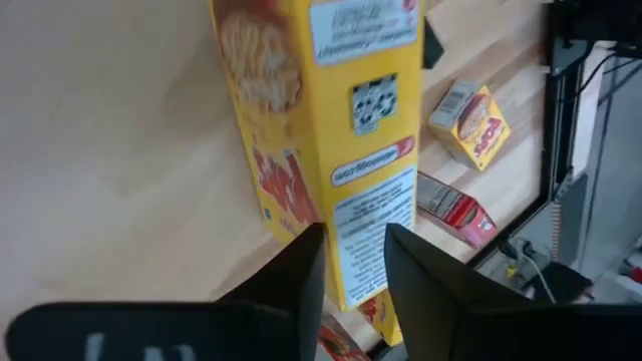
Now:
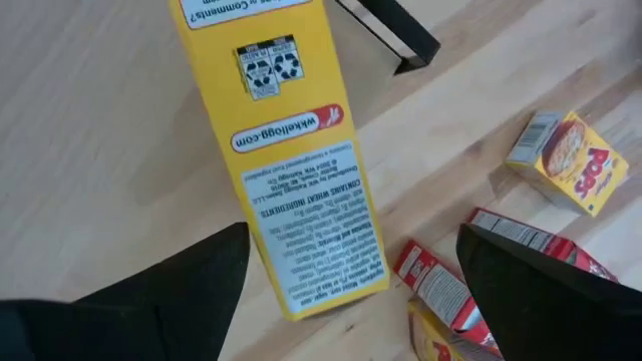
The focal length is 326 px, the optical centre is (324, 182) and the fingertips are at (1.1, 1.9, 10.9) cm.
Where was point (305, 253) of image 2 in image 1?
[367, 260]
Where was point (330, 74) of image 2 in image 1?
[414, 110]
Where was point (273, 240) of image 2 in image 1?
[346, 254]
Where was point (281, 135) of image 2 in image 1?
[370, 167]
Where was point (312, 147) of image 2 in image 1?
[390, 175]
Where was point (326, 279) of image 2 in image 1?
[376, 277]
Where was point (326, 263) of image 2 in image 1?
[380, 265]
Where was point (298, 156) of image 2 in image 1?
[379, 184]
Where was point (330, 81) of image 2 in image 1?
[412, 116]
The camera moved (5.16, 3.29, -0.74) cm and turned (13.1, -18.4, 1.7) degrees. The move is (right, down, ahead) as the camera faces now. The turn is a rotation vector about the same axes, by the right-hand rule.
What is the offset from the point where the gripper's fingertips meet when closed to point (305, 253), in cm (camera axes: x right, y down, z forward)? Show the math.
Same point in image 1: (367, 260)
Lens distortion: small
Corrected for the turn = (367, 260) rotated by (-13.1, 18.4, -1.7) degrees = (497, 356)
Parallax in x = 497 - 305 = 192 px
Pixels from centre = 497 - 324 = 173 px
Depth = (focal length * move right - pixels from centre * move ahead) / parallax = (326 * 5.16 - 173 * (-0.74)) / 192 = (1682.16 - (-128.02)) / 192 = 1810.18 / 192 = 9.4 cm
Right of the camera = (x - centre x) * depth / focal length = (305 - 324) * 9.4 / 326 = -0.5 cm
Down from the camera = (y - centre y) * depth / focal length = (253 - 182) * 9.4 / 326 = 2.0 cm
From the fingertips = (right, down, depth) - fingertips = (-0.5, 2.0, 9.4) - (1.1, 1.9, 10.9) = (-1.6, 0.1, -1.5) cm
Between the fingers? yes
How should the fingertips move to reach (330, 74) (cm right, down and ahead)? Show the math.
Same point in image 1: (414, 110)
Lens distortion: small
Corrected for the turn = (414, 110) rotated by (-13.1, 18.4, -1.7) degrees = (537, 176)
Parallax in x = 537 - 330 = 207 px
Pixels from centre = 537 - 324 = 213 px
Depth = (focal length * move right - pixels from centre * move ahead) / parallax = (326 * 5.16 - 213 * (-0.74)) / 207 = (1682.16 - (-157.62)) / 207 = 1839.78 / 207 = 8.9 cm
Right of the camera = (x - centre x) * depth / focal length = (330 - 324) * 8.9 / 326 = 0.2 cm
Down from the camera = (y - centre y) * depth / focal length = (74 - 182) * 8.9 / 326 = -2.9 cm
From the fingertips = (right, down, depth) - fingertips = (0.2, -2.9, 8.9) - (1.1, 1.9, 10.9) = (-0.9, -4.8, -2.0) cm
Between the fingers? no
